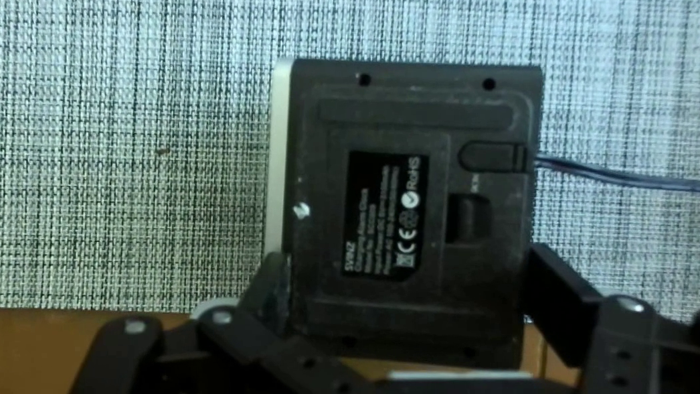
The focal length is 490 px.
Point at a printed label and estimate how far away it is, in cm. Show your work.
Pixel: (387, 176)
Edges: (380, 279), (388, 154)
Apparent size = √((388 − 380)² + (279 − 154)²) = 125 px
True size ≈ 3.9 cm
Depth = focal length × true size / apparent size = 490 × 3.9 / 125 = 15.3 cm
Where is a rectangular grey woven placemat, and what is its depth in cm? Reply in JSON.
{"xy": [135, 45], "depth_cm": 20.4}
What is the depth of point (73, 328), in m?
0.21
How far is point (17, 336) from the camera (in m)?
0.21
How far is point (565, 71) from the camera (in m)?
0.21
